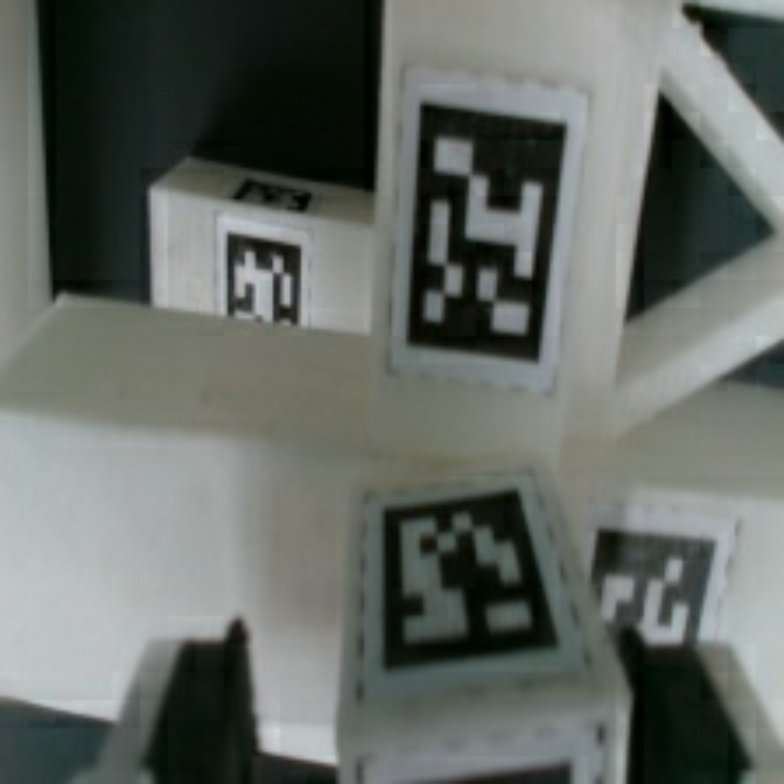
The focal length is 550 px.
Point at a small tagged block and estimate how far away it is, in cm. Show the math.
Location: (477, 649)
Edge pixels: (344, 628), (600, 628)
Apparent size = 600 − 344 = 256 px
True size ≈ 3.0 cm
Depth = focal length × true size / apparent size = 550 × 3.0 / 256 = 6.4 cm
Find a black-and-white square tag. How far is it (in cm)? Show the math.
Location: (488, 166)
Edge pixels: (400, 221), (567, 240)
Apparent size = √((567 − 400)² + (240 − 221)²) = 168 px
True size ≈ 2.4 cm
Depth = focal length × true size / apparent size = 550 × 2.4 / 168 = 7.9 cm
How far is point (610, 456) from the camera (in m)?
0.093
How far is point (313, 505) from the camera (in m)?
0.087
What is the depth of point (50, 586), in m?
0.089
